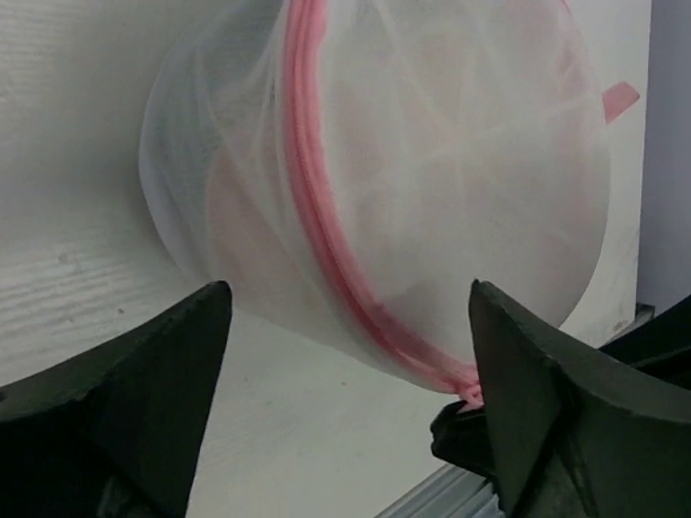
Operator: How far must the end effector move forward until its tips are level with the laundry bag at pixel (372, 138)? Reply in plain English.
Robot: The laundry bag at pixel (372, 138) lies ahead of the gripper tips, along the gripper axis, by 0.028 metres.
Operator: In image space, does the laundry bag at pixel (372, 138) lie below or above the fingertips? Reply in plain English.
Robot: In the image, the laundry bag at pixel (372, 138) is above the fingertips.
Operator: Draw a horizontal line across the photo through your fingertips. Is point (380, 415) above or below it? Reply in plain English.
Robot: In the photo, point (380, 415) is below the fingertips.
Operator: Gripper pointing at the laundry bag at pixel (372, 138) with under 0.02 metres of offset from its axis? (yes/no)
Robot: No
